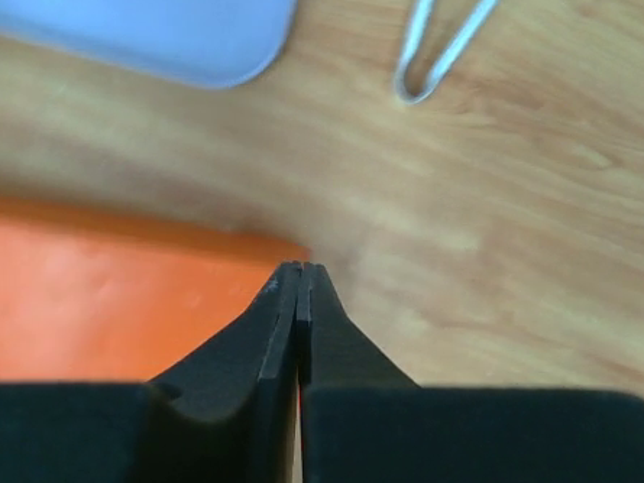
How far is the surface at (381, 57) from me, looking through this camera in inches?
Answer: 12.5 inches
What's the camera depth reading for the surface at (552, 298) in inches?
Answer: 13.6 inches
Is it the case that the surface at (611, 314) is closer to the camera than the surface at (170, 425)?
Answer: no
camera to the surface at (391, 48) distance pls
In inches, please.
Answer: 12.5 inches
